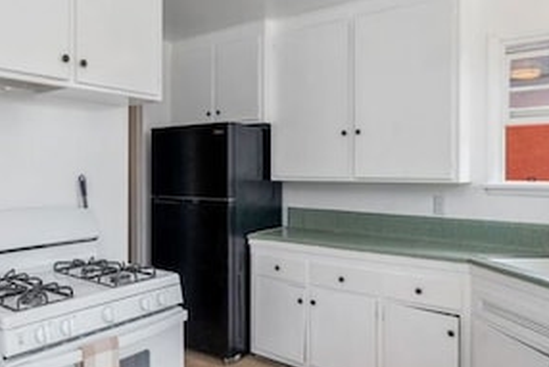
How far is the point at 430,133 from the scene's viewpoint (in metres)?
3.11

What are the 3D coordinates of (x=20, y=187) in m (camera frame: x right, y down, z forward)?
(-1.18, 0.02, 2.12)

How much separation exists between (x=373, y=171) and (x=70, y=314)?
220cm

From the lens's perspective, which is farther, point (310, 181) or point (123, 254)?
point (310, 181)

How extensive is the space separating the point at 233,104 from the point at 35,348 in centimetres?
256

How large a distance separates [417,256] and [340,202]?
917mm

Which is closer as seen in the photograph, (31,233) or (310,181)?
(31,233)

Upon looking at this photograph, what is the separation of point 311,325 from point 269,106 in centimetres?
152

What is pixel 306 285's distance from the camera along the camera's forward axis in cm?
325

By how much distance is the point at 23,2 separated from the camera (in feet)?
5.66

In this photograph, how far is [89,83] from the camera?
199 centimetres

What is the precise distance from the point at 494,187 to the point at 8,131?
2703 millimetres

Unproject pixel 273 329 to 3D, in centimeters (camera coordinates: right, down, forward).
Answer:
(-4, 97, 339)

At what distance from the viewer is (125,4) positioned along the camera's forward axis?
7.11ft

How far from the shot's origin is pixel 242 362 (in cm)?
347

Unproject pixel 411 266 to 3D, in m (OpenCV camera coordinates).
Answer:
(0.71, 0.45, 2.92)

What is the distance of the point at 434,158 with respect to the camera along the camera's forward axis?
3111 millimetres

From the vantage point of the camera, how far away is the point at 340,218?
3.68m

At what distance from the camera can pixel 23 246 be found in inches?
78.6

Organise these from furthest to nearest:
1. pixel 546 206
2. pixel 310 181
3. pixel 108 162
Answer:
pixel 310 181 → pixel 546 206 → pixel 108 162

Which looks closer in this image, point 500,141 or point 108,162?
point 108,162

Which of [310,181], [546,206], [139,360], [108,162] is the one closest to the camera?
[139,360]

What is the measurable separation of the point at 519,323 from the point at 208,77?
2.55 metres
